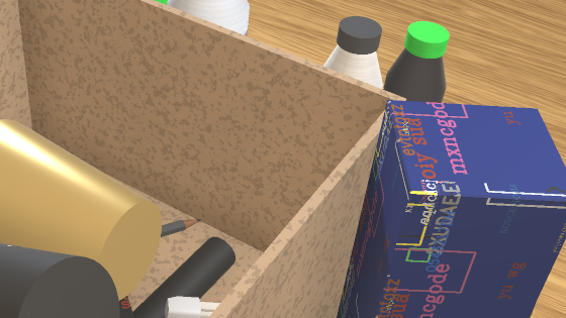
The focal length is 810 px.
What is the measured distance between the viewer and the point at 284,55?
486 mm

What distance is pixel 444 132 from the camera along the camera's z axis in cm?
39.2

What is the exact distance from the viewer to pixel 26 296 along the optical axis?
12.46 inches

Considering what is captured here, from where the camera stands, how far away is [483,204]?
36.2 cm

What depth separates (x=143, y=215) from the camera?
1.406ft

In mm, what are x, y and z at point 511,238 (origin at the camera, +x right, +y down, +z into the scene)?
(105, 37, 377)

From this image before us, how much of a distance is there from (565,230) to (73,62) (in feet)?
1.197

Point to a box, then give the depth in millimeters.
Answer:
(448, 254), 382 millimeters

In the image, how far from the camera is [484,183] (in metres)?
0.366

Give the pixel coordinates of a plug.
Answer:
[188,311]

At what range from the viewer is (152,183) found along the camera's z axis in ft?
2.008

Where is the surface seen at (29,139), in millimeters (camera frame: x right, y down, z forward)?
(-140, -11, 444)

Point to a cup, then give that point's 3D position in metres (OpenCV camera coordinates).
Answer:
[44, 202], at (-0.123, 0.022, 0.413)

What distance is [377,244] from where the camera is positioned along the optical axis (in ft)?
1.357
